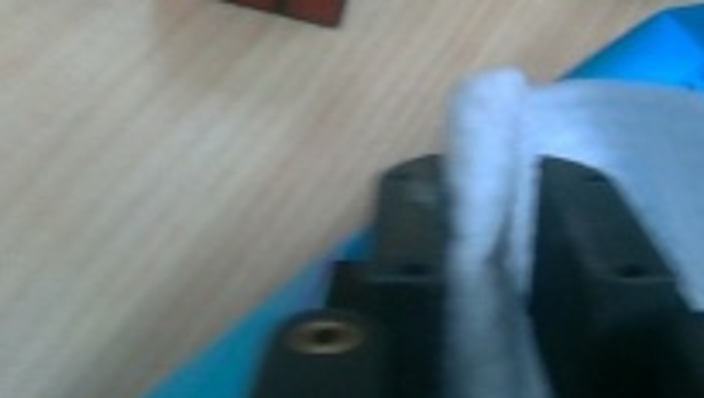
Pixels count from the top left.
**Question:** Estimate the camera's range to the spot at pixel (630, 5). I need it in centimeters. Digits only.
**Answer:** 24.8

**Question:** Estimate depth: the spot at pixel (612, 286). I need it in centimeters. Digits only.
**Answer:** 7.5

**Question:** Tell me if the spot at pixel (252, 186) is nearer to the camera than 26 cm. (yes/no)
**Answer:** yes

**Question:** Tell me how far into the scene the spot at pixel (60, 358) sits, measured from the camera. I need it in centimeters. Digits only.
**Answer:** 17.9

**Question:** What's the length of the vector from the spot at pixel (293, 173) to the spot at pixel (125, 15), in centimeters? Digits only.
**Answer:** 6.6

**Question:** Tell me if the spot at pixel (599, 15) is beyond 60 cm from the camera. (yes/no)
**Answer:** no

